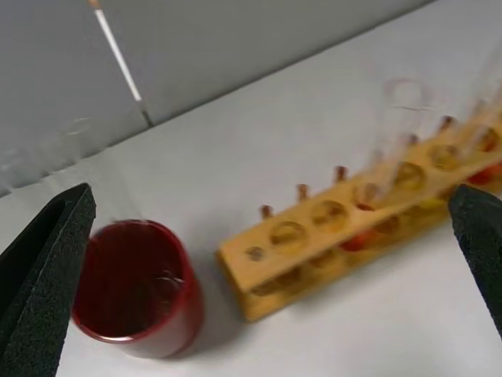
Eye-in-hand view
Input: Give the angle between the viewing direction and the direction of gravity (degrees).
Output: 31°
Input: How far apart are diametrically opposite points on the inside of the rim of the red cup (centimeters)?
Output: 7 centimetres
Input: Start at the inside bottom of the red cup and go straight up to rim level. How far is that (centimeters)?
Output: 8 centimetres
